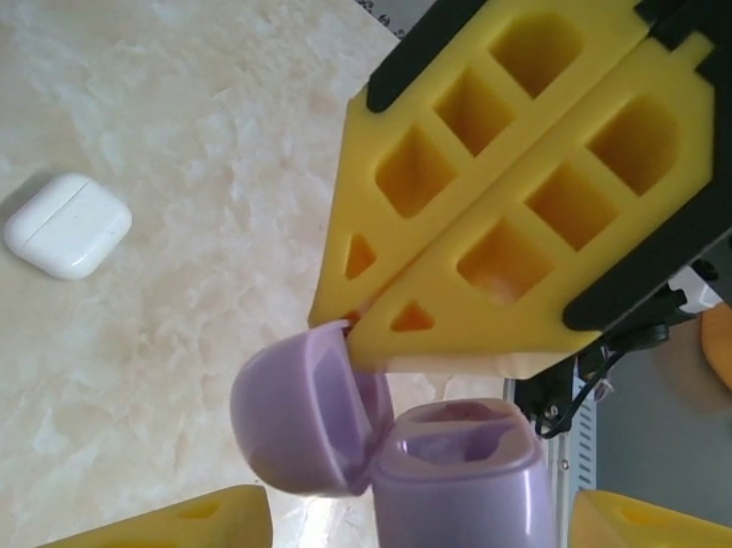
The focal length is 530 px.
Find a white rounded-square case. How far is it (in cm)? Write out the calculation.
Location: (68, 224)
Edge pixels: (32, 265), (103, 186)
Size in the image = √((103 − 32)² + (265 − 186)²) = 106 px
True size ≈ 5.8 cm
Distance from the camera = focal length × true size / size in the image = 530 × 5.8 / 106 = 29.0 cm
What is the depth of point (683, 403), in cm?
68.1
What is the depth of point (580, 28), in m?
0.069
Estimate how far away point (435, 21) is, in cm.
7.5
